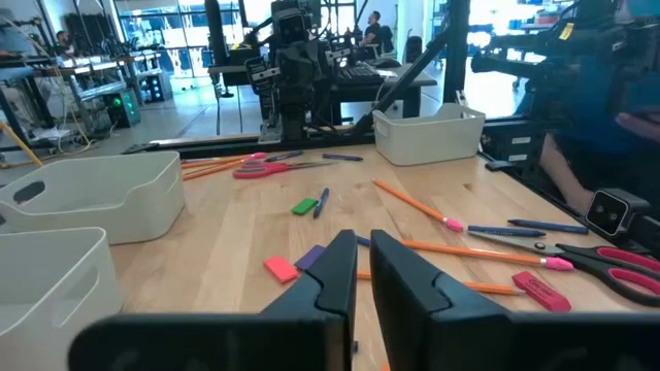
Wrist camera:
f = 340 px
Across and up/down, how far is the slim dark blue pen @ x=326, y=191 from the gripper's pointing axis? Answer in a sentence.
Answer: The sideways and vertical offset from the gripper's axis to the slim dark blue pen @ x=326, y=191 is 2.1 cm to the left and 13.4 cm down.
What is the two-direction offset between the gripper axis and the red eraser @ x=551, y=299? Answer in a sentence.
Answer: Correction is 19.0 cm to the right and 14.4 cm down.
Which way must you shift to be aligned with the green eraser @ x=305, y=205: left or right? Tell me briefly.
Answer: My answer: left.
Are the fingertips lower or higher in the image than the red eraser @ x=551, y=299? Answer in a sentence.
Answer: In the image, the fingertips appear higher than the red eraser @ x=551, y=299.
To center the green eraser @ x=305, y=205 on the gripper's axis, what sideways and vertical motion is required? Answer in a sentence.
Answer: The alignment correction needed for the green eraser @ x=305, y=205 in the gripper frame is 5.1 cm to the left and 13.8 cm down.
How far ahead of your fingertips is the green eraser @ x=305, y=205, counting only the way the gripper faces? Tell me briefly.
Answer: Roughly 36.2 cm ahead of the tips.
